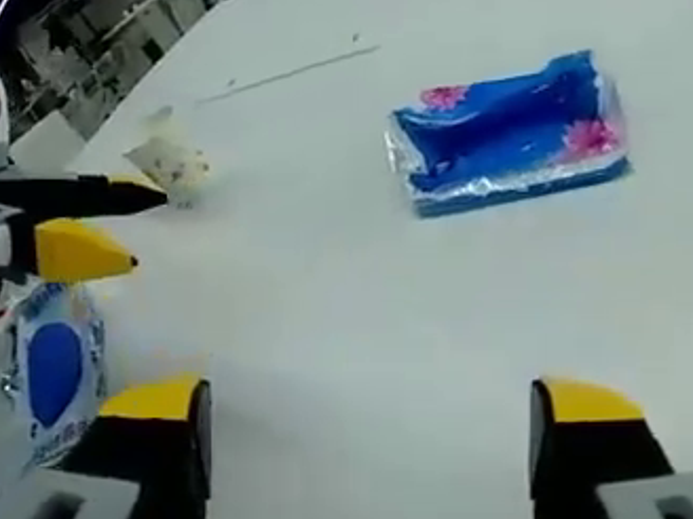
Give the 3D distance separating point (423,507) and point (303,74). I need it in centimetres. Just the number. 44.4
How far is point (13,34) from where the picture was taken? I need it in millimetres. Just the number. 3881
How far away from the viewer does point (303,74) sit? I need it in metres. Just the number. 0.470
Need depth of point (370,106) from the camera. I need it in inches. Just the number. 14.2
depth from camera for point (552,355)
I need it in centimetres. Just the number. 17.7
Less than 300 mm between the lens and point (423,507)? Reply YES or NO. YES
